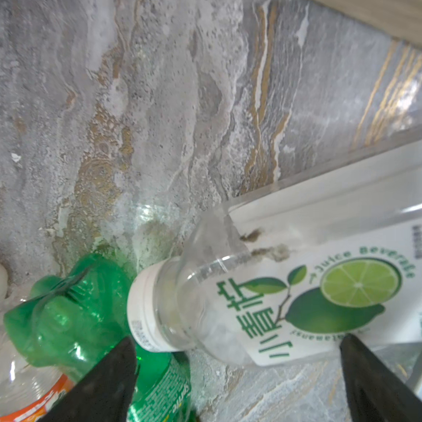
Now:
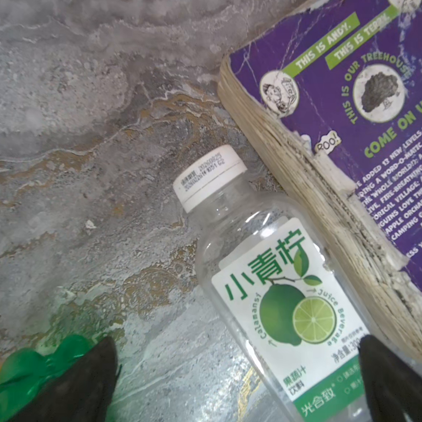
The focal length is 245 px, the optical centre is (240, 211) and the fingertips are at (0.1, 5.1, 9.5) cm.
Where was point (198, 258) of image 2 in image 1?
[112, 122]
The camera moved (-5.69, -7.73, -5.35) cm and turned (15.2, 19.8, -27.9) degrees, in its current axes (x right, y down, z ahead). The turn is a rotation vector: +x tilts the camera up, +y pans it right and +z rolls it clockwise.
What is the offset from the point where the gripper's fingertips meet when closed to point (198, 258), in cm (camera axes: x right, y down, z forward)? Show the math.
Same point in image 1: (112, 122)
Lens distortion: small
With the camera's turn undone = (112, 122) rotated by (-15.2, -19.8, 27.9) degrees = (57, 100)
Shift in y = 100 - 258 = -158 px
Pixels from centre = 100 - 211 = -111 px
Depth = (focal length · move down - pixels from centre · move ahead) / shift = (245 · (-7.73) - (-111) · (-5.35)) / (-158) = (-1893.85 - 593.85) / (-158) = -2487.7 / (-158) = 15.7 cm
Right of the camera ≈ -2.7 cm
Down from the camera ≈ 2.8 cm
From the fingertips = (right, down, depth) - fingertips = (-2.7, 2.8, 15.7) - (0.1, 5.1, 9.5) = (-2.8, -2.3, 6.2) cm
If I closed now, would that point be between the fingertips? no
